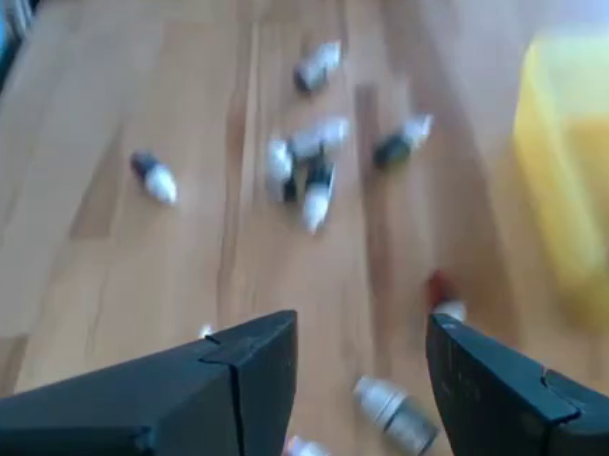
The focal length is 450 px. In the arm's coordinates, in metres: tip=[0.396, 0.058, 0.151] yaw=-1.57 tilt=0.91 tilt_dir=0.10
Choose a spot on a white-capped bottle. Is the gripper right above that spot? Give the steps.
White-capped bottle: pixel (389, 407)
Spot straight below the gripper: (384, 434)
Offset right in the image ~ 0.004 m
Offset up in the image ~ 0.012 m
Image right, in the arm's axes = (cos(yaw), sin(yaw)) = (cos(-1.57), sin(-1.57)) = (0.001, -1.000)
Image up, in the arm's axes = (-sin(yaw), cos(yaw)) = (1.000, 0.001)
Move = offset right * image right + offset up * image up = 0.004 * (0.001, -1.000) + 0.012 * (1.000, 0.001) = (0.012, -0.004) m
Target = tip + move = (0.396, 0.058) + (0.012, -0.004) = (0.408, 0.054) m
Distance to move = sqrt(0.012**2 + (-0.004)**2) = 0.013 m
Lined up (within 0.02 m)? 0.013 < 0.02, so yes
